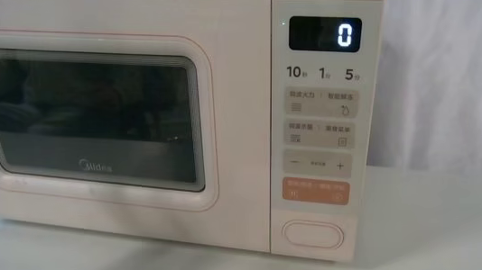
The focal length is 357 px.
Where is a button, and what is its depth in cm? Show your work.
Location: (314, 235)
Edge pixels: (282, 231), (343, 237)
Apparent span = sqrt((343 - 282)^2 + (237 - 231)^2) = 61 px
Actual span: about 5.7 cm
Depth = focal length * actual span / apparent span = 357 * 5.7 / 61 = 33.4 cm
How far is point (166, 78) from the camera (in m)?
0.30
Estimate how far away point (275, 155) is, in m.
0.30
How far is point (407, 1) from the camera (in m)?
0.56
